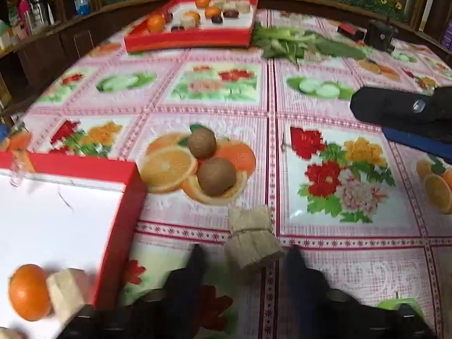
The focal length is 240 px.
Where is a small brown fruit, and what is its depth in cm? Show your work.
Position in the image: (217, 173)
Endpoints: (201, 187), (231, 163)
Size in pixels = √((231 - 201)² + (187 - 163)²) = 38 px
Actual size ≈ 2.5 cm
Distance = focal length · actual size / size in pixels = 240 · 2.5 / 38 = 15.8 cm
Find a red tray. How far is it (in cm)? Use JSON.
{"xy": [234, 33], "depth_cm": 28.4}
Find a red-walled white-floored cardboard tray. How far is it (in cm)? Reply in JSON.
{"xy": [73, 213], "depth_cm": 13.4}
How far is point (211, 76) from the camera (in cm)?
25.5
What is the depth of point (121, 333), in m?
0.063
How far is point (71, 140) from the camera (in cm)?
18.7
